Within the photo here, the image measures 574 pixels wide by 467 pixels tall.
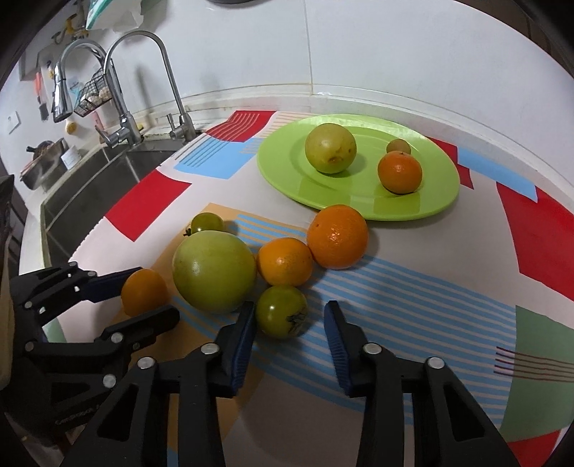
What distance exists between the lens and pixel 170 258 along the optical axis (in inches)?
6.56

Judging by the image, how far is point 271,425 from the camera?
0.09 metres

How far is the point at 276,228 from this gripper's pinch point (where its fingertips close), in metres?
0.07

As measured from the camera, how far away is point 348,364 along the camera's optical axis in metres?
0.07

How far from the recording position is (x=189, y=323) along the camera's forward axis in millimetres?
131

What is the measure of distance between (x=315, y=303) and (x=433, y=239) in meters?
0.11

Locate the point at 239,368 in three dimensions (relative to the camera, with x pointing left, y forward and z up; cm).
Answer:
(2.0, 7.5, -4.7)

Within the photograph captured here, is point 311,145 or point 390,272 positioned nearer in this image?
point 390,272

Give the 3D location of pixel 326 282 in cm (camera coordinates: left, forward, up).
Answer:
(-2.3, 14.1, -2.3)

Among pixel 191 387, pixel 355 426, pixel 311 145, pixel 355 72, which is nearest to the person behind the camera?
pixel 191 387

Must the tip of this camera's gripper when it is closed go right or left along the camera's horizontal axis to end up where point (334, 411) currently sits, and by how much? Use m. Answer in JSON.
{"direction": "right", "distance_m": 0.022}

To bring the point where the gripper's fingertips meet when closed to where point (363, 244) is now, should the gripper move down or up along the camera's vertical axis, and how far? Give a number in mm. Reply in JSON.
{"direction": "up", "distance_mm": 38}

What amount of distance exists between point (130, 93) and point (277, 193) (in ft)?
2.32

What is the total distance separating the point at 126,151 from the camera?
458mm

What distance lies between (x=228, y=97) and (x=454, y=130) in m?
0.40

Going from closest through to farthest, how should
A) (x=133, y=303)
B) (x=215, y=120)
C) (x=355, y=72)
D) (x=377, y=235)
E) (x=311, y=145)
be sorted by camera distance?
(x=133, y=303), (x=377, y=235), (x=311, y=145), (x=355, y=72), (x=215, y=120)

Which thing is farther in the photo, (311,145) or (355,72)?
(355,72)

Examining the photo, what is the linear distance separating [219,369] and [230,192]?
7.02 inches

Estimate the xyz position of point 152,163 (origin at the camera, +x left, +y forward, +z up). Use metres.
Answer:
(0.274, 0.355, 0.166)

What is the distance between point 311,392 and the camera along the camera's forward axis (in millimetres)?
100

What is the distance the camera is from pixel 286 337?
11.2cm

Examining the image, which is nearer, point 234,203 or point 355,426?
point 355,426

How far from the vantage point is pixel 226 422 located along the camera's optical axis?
90mm

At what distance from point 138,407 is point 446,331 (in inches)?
6.31

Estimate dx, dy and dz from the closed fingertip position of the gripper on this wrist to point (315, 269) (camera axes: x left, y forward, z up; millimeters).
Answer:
(-16, 19, 21)

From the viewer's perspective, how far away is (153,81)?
0.38m

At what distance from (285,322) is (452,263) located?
13.4 cm
